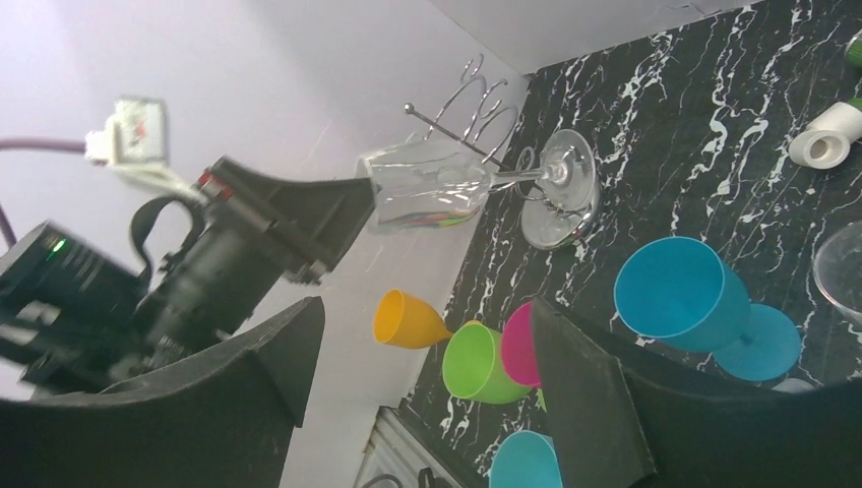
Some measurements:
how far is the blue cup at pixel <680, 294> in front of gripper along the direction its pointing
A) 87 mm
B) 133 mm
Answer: B
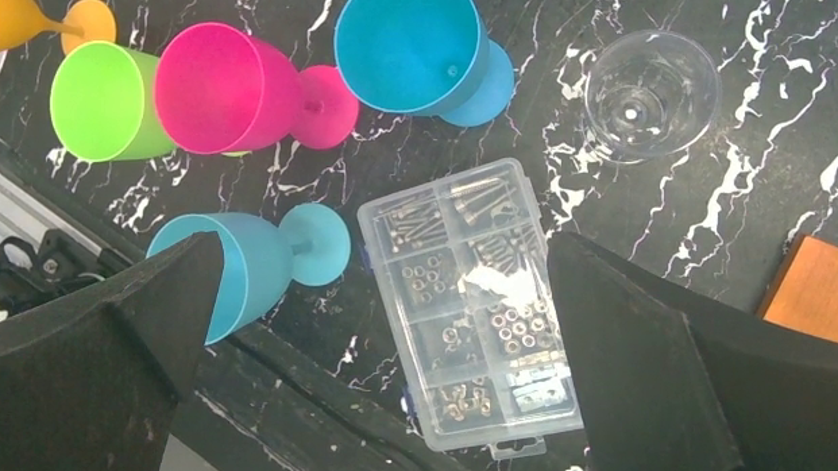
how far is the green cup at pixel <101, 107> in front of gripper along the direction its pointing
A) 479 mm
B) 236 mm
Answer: B
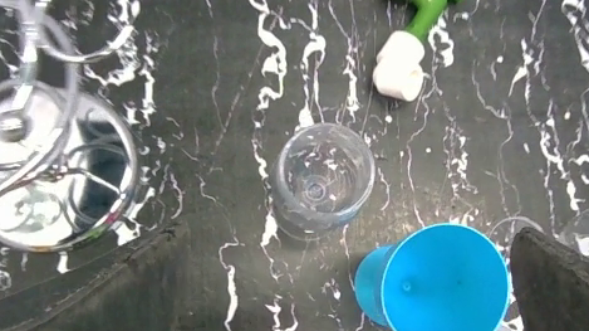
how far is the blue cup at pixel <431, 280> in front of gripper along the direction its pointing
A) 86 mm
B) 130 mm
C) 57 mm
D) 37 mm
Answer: B
